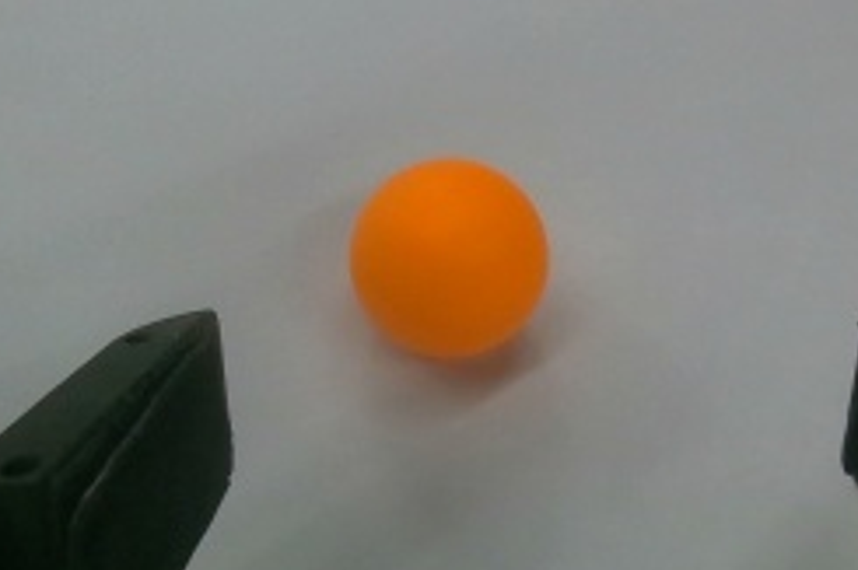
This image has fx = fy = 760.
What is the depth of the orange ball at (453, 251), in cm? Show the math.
Physical size ≈ 3.7 cm
Opposite edges: (379, 326), (516, 190)
Size in pixels = √((516 - 379)² + (326 - 190)²) = 193 px
Depth = focal length × physical size / size in pixels = 760 × 3.7 / 193 = 14.6 cm
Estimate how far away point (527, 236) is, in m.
0.144
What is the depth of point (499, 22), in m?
0.221
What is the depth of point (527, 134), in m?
0.200
